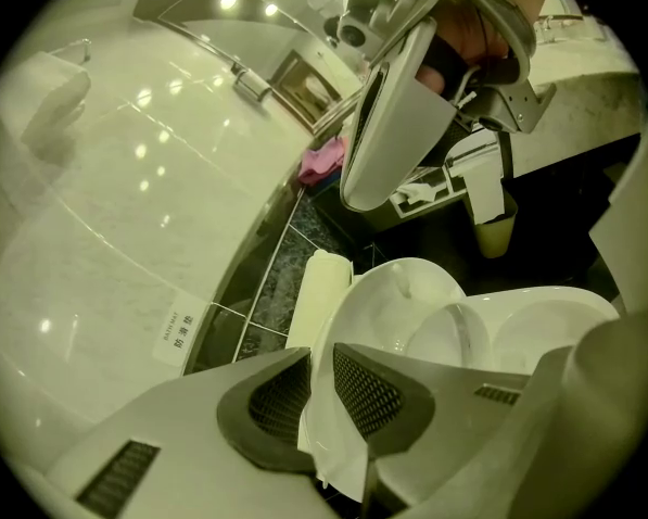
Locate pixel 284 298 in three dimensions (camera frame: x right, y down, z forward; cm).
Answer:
(-7.7, 7.5, 31.2)

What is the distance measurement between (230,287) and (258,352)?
11.8 cm

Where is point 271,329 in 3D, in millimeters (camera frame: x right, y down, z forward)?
(-93, 125, 272)

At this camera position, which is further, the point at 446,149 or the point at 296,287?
the point at 296,287

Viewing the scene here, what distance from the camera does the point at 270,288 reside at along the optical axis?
295 mm

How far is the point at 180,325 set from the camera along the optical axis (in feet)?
0.564

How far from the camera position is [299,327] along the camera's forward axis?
266 mm

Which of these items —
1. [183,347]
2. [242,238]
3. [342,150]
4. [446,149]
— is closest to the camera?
[446,149]

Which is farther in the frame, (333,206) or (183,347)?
(333,206)

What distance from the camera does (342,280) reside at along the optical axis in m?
0.310

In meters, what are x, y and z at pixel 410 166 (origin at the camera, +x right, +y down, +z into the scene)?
(0.045, -0.049, 0.074)

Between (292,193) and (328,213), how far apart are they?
0.420 ft

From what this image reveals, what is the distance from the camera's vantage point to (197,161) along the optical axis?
0.784 ft

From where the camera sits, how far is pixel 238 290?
0.816 ft

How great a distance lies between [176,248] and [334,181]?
37.2cm

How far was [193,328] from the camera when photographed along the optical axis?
0.183 m

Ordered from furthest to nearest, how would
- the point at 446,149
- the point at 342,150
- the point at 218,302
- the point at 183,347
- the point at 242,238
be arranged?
the point at 342,150 → the point at 242,238 → the point at 218,302 → the point at 183,347 → the point at 446,149

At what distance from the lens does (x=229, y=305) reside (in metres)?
0.231

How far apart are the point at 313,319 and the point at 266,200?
26.9 centimetres

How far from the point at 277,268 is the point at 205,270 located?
13.2 centimetres

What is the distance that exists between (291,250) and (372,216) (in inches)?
10.50

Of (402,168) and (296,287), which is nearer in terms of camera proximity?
(402,168)

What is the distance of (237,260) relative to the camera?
262mm
